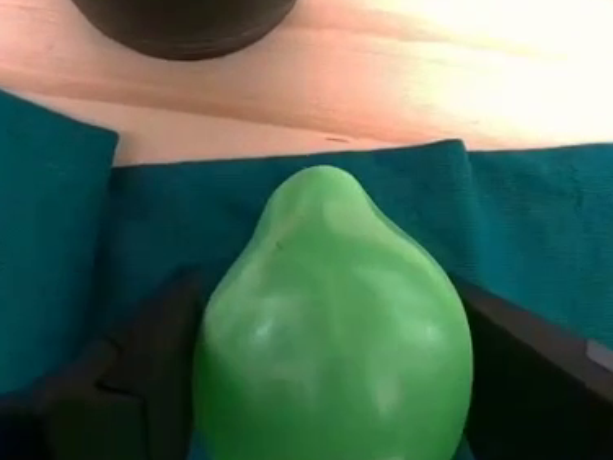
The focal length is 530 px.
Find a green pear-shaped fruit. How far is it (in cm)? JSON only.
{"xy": [335, 364], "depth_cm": 7.5}
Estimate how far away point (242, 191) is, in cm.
12.3
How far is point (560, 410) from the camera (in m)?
0.068
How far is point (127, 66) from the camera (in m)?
0.134
